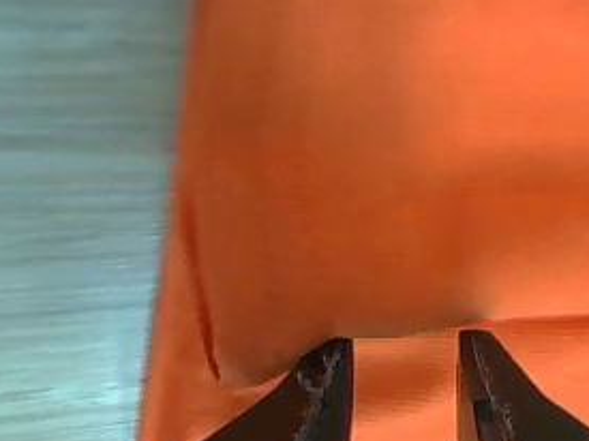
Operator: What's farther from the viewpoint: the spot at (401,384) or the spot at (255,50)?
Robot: The spot at (401,384).
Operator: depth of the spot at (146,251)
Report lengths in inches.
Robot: Approximately 5.9 inches.
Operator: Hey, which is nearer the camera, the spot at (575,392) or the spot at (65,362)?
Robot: The spot at (65,362).
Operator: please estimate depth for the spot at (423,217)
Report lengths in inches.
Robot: Approximately 6.1 inches.
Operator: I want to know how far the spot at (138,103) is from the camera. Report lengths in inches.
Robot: Approximately 5.2 inches.
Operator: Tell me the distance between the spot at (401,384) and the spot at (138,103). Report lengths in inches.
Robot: Approximately 3.3 inches.
